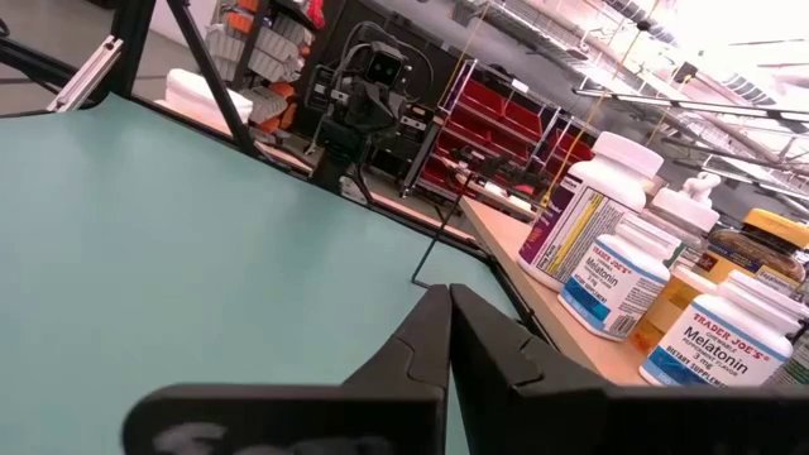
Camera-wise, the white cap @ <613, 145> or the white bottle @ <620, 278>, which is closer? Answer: The white bottle.
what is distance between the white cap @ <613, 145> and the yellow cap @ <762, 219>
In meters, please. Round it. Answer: About 0.15m.
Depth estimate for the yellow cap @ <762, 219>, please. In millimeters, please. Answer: About 337mm.
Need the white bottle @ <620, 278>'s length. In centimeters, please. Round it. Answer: About 8cm.
